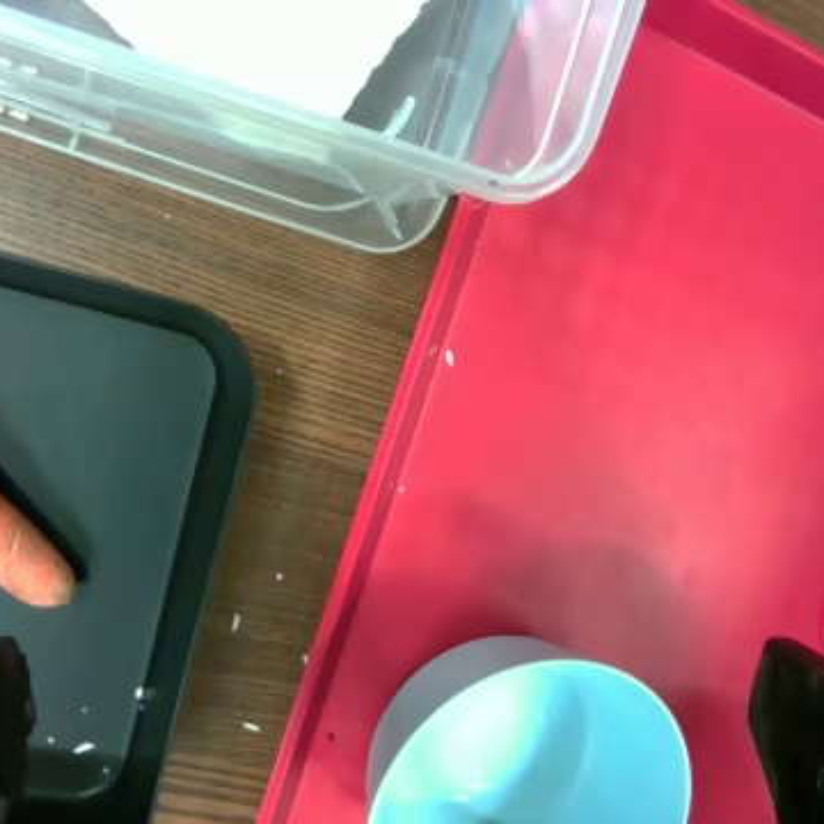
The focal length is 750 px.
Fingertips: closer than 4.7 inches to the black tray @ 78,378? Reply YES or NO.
NO
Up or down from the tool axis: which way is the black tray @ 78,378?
down
